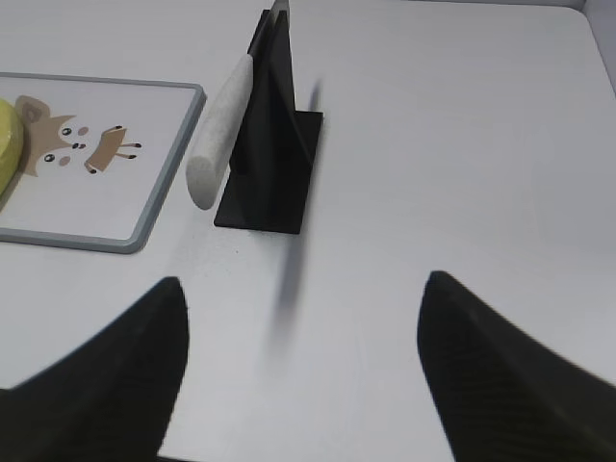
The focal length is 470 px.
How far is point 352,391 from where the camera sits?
1.096 ft

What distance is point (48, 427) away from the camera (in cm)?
6.3

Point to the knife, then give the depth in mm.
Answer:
(223,130), 291 mm

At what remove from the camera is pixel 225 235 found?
1.374 ft

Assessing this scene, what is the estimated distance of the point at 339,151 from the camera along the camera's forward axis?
47.3 cm

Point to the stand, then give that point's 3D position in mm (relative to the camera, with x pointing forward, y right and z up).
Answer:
[274,143], at (414, -31, 61)

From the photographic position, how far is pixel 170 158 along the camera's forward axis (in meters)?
0.469

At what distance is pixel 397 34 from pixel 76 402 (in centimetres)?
59.5

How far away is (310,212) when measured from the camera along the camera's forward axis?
429 millimetres

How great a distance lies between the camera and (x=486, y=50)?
561 millimetres

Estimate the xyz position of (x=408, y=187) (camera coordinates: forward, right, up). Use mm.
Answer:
(440, 92, 24)

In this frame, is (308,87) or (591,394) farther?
(308,87)

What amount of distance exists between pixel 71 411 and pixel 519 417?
0.216 feet

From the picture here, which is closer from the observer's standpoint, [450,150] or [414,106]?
[450,150]

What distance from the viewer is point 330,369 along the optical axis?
0.343 m

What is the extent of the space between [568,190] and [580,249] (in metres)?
0.064

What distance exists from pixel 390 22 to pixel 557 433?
609mm

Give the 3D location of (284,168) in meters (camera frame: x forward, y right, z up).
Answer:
(0.453, -0.025, 0.042)

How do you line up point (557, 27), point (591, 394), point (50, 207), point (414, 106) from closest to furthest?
point (591, 394) → point (50, 207) → point (414, 106) → point (557, 27)
